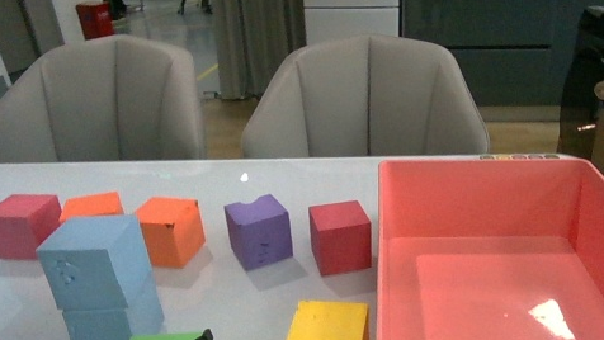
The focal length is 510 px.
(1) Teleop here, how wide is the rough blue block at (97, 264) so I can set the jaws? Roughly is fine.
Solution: 3 inches
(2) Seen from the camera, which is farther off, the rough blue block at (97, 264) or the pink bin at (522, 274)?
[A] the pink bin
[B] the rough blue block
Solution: A
